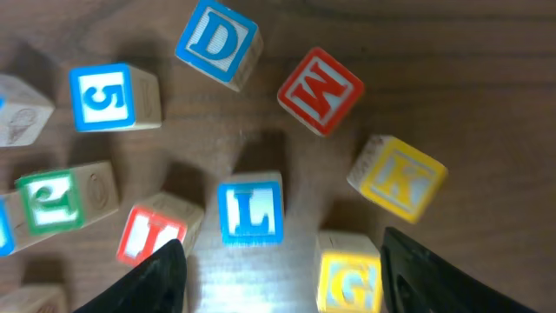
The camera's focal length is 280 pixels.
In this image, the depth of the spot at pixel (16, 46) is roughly 165 mm.
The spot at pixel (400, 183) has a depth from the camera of 130 mm.
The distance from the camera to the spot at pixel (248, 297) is 171 mm.
